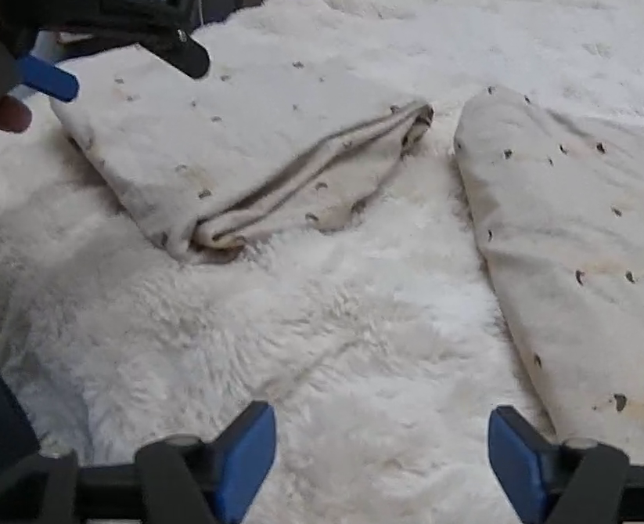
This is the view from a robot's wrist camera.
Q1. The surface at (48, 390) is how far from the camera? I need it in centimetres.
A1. 25.8 cm

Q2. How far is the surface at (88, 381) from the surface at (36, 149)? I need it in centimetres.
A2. 26.1 cm

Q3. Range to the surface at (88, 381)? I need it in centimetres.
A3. 25.5 cm

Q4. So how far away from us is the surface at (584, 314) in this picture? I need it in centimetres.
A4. 24.8 cm

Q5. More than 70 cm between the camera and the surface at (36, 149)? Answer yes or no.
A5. no

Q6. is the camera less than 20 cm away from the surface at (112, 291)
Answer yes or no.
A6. no

